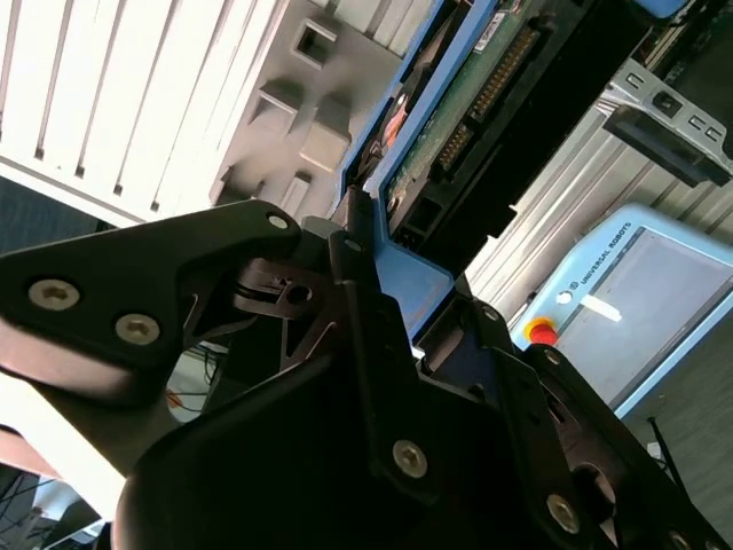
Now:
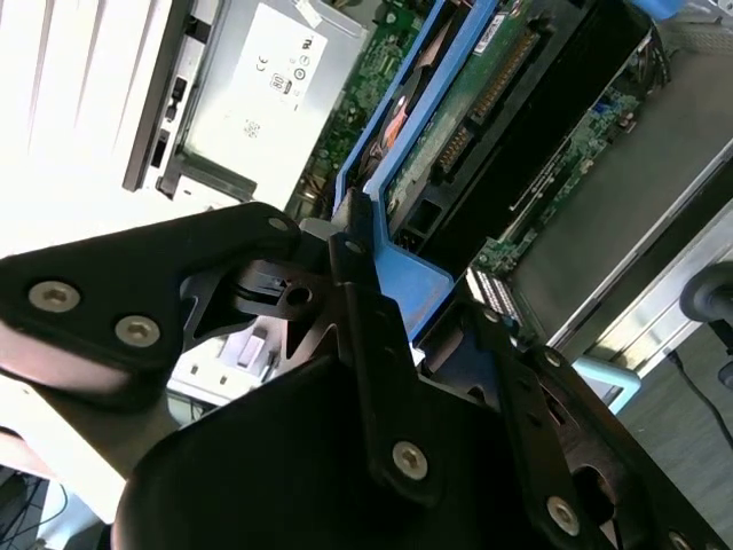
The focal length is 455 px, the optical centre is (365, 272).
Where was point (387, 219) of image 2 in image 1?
moved
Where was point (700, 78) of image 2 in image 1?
out of view
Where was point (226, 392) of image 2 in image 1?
hidden
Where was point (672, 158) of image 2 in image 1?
out of view
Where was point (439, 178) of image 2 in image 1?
moved
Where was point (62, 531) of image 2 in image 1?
[59, 500]
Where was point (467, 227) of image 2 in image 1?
moved
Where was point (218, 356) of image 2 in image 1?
hidden
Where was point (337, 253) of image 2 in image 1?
on the gripper
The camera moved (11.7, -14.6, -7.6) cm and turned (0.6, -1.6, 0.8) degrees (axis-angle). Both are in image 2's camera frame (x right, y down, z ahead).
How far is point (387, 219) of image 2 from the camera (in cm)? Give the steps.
Match in image 1: it moved, so can't triangulate
Depth by eye ≈ 14.8 cm
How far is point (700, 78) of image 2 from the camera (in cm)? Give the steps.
Match in image 1: out of view, so can't triangulate
Depth by eye ≈ 36.0 cm
